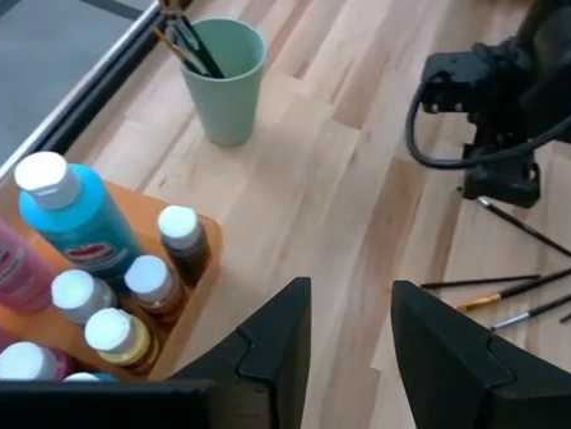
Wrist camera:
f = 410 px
Query: How far must I push the gripper forward so the fingertips line up with the paintbrush near (527, 286)?
Result: about 27.2 cm
Query: how far should the hand go to the side and up or down to be in front of the green cup
Result: 9.4 cm left, 4.4 cm up
Query: distance left right from fingers to the paintbrush near (527, 286)?
Result: 19.9 cm right
Query: Forward distance along the gripper's pointing direction, fingertips to the green cup?
Result: about 29.9 cm
